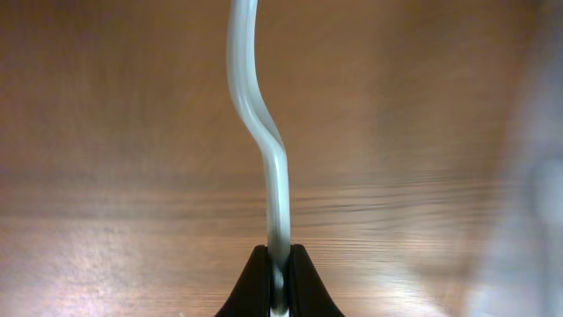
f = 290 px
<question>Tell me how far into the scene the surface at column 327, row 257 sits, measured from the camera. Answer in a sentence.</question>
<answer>It's about 0.211 meters away.</answer>
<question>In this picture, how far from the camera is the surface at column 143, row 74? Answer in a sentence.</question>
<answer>I'd say 0.167 meters.</answer>
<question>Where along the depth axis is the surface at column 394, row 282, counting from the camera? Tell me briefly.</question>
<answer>Approximately 0.222 meters.</answer>
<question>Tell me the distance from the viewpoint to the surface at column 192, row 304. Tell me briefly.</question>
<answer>0.213 meters from the camera.</answer>
